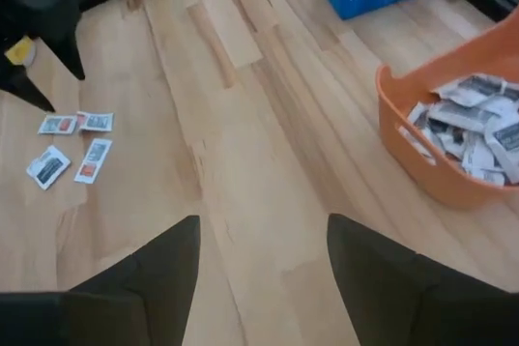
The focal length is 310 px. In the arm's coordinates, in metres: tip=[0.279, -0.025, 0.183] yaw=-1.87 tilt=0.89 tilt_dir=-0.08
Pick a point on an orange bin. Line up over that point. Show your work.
Orange bin: at (506, 52)
Spot straight below the gripper: (306, 299)
Gap right in the picture ≈ 0.229 m
Gap up in the picture ≈ 0.229 m
Picture right, in the arm's axes = (cos(yaw), sin(yaw)) = (cos(-1.87), sin(-1.87)) = (-0.295, -0.956)
Picture up, in the arm's axes = (-sin(yaw), cos(yaw)) = (0.956, -0.295)
Move = gap right × picture right + gap up × picture up = 0.229 × (-0.295, -0.956) + 0.229 × (0.956, -0.295) = (0.151, -0.286) m
New position = tip + move = (0.279, -0.025) + (0.151, -0.286) = (0.430, -0.311) m
Length of the move = √(0.151² + (-0.286)²) = 0.323 m
Lined up before moving (within 0.02 m)? 0.323 ≥ 0.02, so no
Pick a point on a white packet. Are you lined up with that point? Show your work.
White packet: at (47, 167)
Spot straight below the gripper: (306, 299)
Gap right in the picture ≈ -0.328 m
Gap up in the picture ≈ 0.174 m
Picture right, in the arm's axes = (cos(yaw), sin(yaw)) = (cos(-1.87), sin(-1.87)) = (-0.295, -0.956)
Picture up, in the arm's axes = (-sin(yaw), cos(yaw)) = (0.956, -0.295)
Move = gap right × picture right + gap up × picture up = -0.328 × (-0.295, -0.956) + 0.174 × (0.956, -0.295) = (0.263, 0.262) m
New position = tip + move = (0.279, -0.025) + (0.263, 0.262) = (0.542, 0.237) m
Length of the move = √(0.263² + 0.262²) = 0.371 m
Lined up (within 0.02 m)? 0.371 ≥ 0.02, so no
